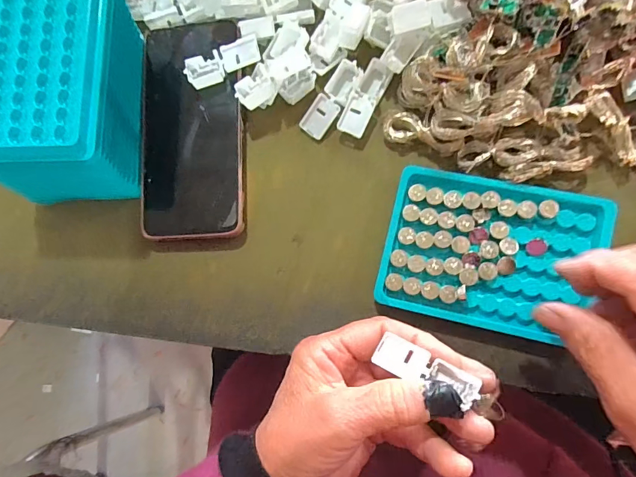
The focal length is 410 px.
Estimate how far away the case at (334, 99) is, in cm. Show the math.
Opposite edges: (355, 62), (306, 134)
True size ≈ 6.3 cm
Size in the image = √((355 - 306)² + (134 - 62)²) = 87 px
Depth = focal length × true size / size in the image = 410 × 6.3 / 87 = 29.7 cm
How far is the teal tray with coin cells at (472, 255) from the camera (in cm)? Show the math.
Opposite edges: (395, 196), (611, 245)
True size ≈ 14.3 cm
Size in the image = √((611 - 395)² + (245 - 196)²) = 221 px
Depth = focal length × true size / size in the image = 410 × 14.3 / 221 = 26.5 cm
